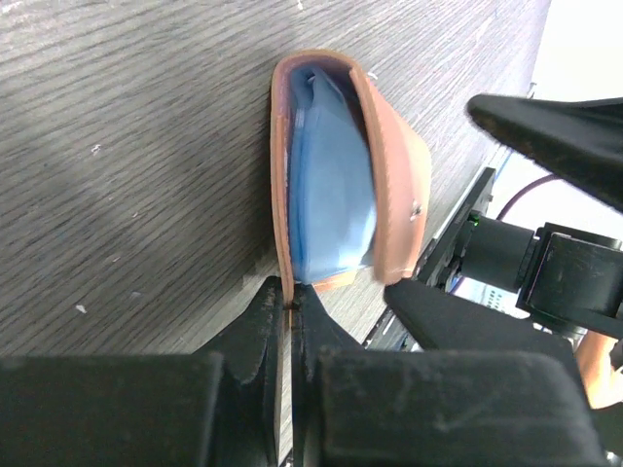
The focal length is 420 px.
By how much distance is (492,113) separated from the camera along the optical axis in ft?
0.376

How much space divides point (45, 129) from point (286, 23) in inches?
3.02

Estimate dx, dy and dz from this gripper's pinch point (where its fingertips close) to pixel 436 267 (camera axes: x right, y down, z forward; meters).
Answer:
(0.117, 0.010, 0.218)

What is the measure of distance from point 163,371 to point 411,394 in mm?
19

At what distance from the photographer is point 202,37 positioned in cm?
10.0

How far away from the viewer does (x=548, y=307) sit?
354 millimetres

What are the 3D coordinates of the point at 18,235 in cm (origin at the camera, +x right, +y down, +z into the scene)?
(-5.6, 0.0, 7.7)

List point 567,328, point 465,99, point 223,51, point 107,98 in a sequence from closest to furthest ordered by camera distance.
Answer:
point 107,98 → point 223,51 → point 465,99 → point 567,328

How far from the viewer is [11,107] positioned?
0.229 feet

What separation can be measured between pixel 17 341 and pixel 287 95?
92mm

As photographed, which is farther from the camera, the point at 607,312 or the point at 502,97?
the point at 607,312

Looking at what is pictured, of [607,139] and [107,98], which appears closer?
[107,98]

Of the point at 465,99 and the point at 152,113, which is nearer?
the point at 152,113

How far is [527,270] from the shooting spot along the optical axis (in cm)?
37.8

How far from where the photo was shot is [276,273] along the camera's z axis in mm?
164

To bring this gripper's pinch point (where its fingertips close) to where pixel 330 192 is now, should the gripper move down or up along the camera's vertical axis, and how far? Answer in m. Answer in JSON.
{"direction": "up", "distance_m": 0.031}

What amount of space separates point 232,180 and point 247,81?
0.029 metres

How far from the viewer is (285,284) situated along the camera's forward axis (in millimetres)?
125

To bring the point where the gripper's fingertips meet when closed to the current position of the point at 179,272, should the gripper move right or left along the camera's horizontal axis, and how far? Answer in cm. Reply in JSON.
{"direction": "left", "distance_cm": 2.8}

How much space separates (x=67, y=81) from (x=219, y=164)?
0.047m

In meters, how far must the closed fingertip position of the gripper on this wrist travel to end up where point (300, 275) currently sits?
0.025

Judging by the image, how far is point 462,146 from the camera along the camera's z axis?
353 mm

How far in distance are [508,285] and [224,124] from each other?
0.349 metres

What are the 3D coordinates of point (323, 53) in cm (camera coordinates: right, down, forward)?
(0.3, -5.1, 12.0)

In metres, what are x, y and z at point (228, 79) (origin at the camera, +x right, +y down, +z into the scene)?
(-0.022, -0.041, 0.111)

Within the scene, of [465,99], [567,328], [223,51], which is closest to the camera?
[223,51]

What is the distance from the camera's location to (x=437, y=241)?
14.99 inches
